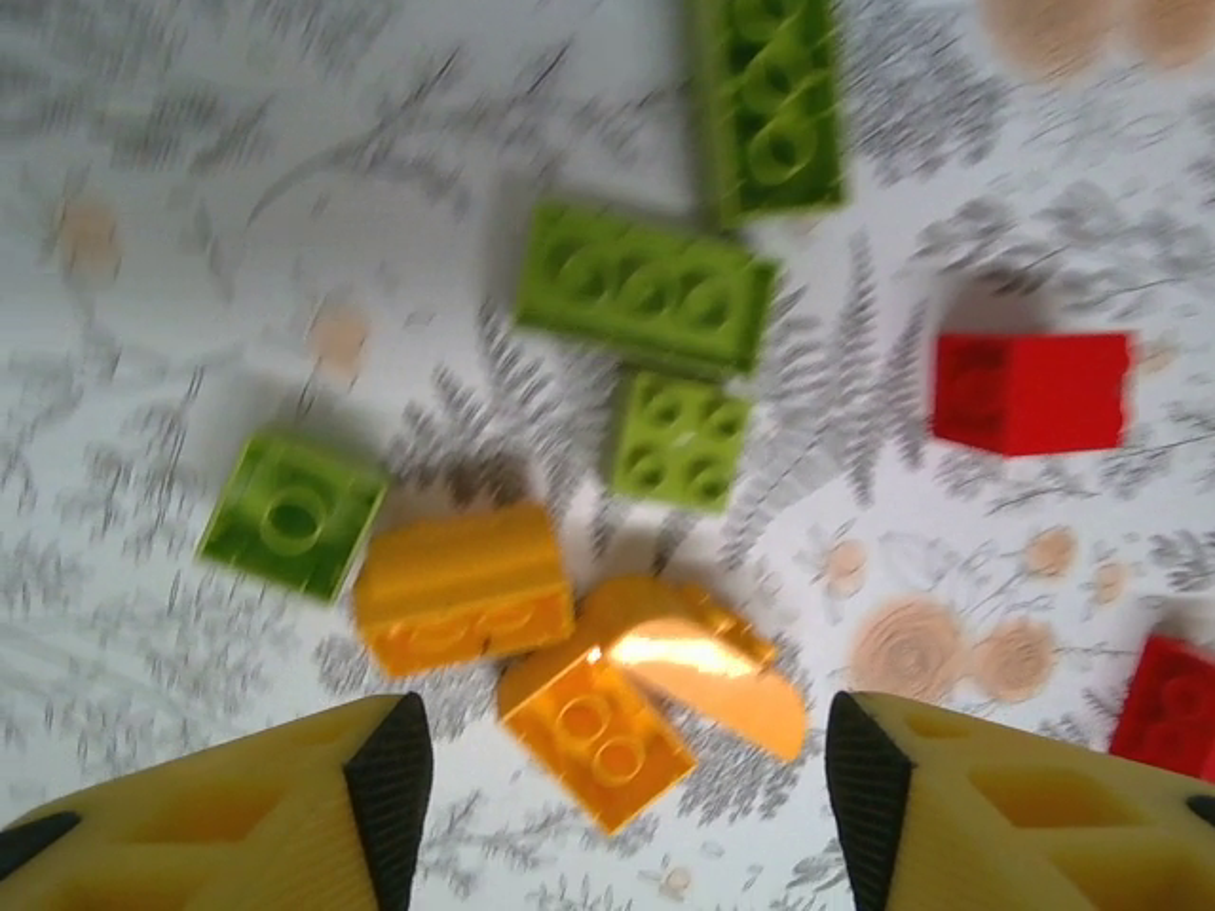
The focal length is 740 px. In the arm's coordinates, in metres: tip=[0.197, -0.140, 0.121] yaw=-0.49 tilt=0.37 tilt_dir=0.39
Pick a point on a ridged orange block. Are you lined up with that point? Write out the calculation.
Ridged orange block: at (462, 589)
Where the gripper would land: (543, 553)
Error right in the image ~ -0.019 m
Error up in the image ~ -0.007 m
Image right, in the arm's axes = (cos(yaw), sin(yaw)) = (cos(-0.49), sin(-0.49)) = (0.882, -0.471)
Image up, in the arm's axes = (-sin(yaw), cos(yaw)) = (0.471, 0.882)
Move = error right * image right + error up * image up = -0.019 * (0.882, -0.471) + (-0.007) * (0.471, 0.882) = (-0.020, 0.003) m
Goal = tip + move = (0.197, -0.140) + (-0.020, 0.003) = (0.177, -0.137) m
Distance to move = sqrt((-0.020)**2 + 0.003**2) = 0.02022 m
Lined up (within 0.02 m)? 0.02022 >= 0.02, so no
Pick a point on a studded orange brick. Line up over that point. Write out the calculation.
Studded orange brick: at (595, 733)
Where the gripper would land: (543, 553)
Error right in the image ~ 0.013 m
Error up in the image ~ -0.053 m
Image right, in the arm's axes = (cos(yaw), sin(yaw)) = (cos(-0.49), sin(-0.49)) = (0.882, -0.471)
Image up, in the arm's axes = (-sin(yaw), cos(yaw)) = (0.471, 0.882)
Move = error right * image right + error up * image up = 0.013 * (0.882, -0.471) + (-0.053) * (0.471, 0.882) = (-0.013, -0.053) m
Goal = tip + move = (0.197, -0.140) + (-0.013, -0.053) = (0.184, -0.193) m
Distance to move = sqrt((-0.013)**2 + (-0.053)**2) = 0.055 m
Lined up before the move (within 0.02 m)? 0.055 >= 0.02, so no
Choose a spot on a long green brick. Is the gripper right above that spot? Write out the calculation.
Long green brick: at (646, 285)
Where the gripper would land: (543, 553)
Error right in the image ~ 0.030 m
Error up in the image ~ 0.060 m
Image right, in the arm's axes = (cos(yaw), sin(yaw)) = (cos(-0.49), sin(-0.49)) = (0.882, -0.471)
Image up, in the arm's axes = (-sin(yaw), cos(yaw)) = (0.471, 0.882)
Move = error right * image right + error up * image up = 0.030 * (0.882, -0.471) + 0.060 * (0.471, 0.882) = (0.055, 0.039) m
Goal = tip + move = (0.197, -0.140) + (0.055, 0.039) = (0.252, -0.101) m
Distance to move = sqrt(0.055**2 + 0.039**2) = 0.067 m
Lined up (within 0.02 m)? 0.067 >= 0.02, so no
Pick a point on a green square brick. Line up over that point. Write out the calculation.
Green square brick: at (678, 439)
Where the gripper would land: (543, 553)
Error right in the image ~ 0.036 m
Error up in the image ~ 0.022 m
Image right, in the arm's axes = (cos(yaw), sin(yaw)) = (cos(-0.49), sin(-0.49)) = (0.882, -0.471)
Image up, in the arm's axes = (-sin(yaw), cos(yaw)) = (0.471, 0.882)
Move = error right * image right + error up * image up = 0.036 * (0.882, -0.471) + 0.022 * (0.471, 0.882) = (0.042, 0.002) m
Goal = tip + move = (0.197, -0.140) + (0.042, 0.002) = (0.239, -0.138) m
Distance to move = sqrt(0.042**2 + 0.002**2) = 0.042 m
Lined up before the move (within 0.02 m)? 0.042 >= 0.02, so no
